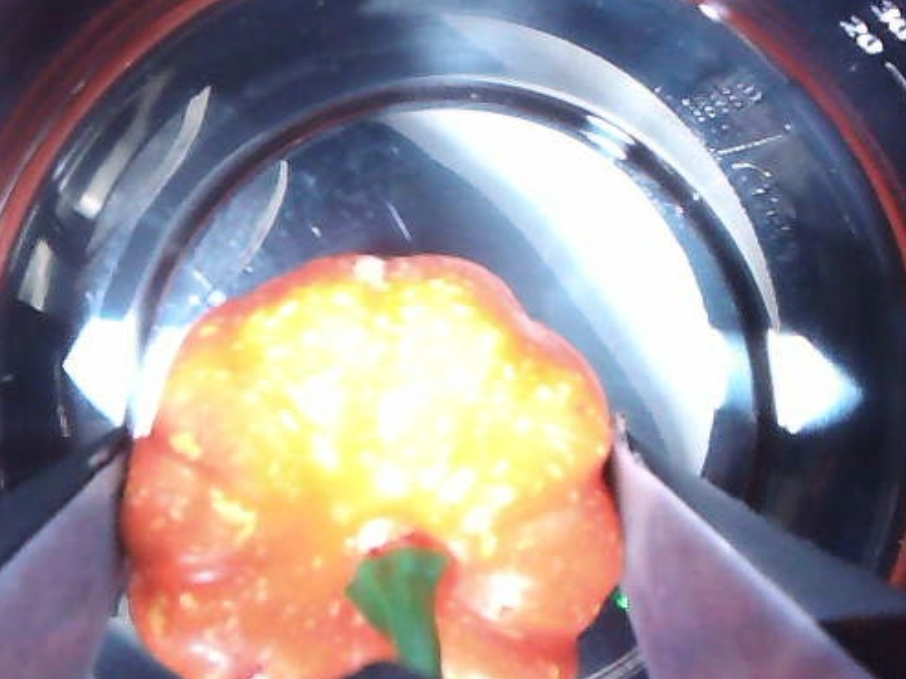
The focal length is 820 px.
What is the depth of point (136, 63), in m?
0.145
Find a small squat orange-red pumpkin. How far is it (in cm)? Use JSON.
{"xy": [375, 459], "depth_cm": 10.7}
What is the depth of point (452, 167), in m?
0.186
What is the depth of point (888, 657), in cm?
6.9
